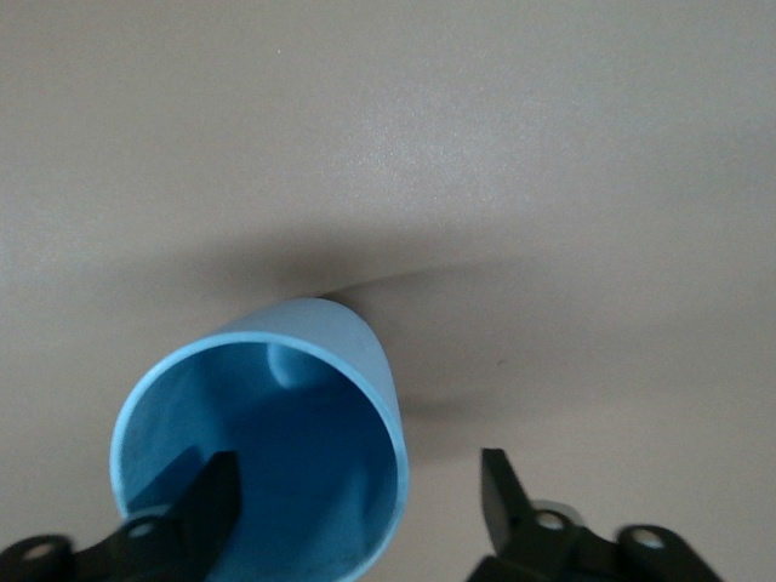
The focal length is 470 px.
[INFO] TCP lateral offset to the cup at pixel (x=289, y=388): 3.8 centimeters left
[INFO] axial distance tip to the cup: 6.7 centimeters
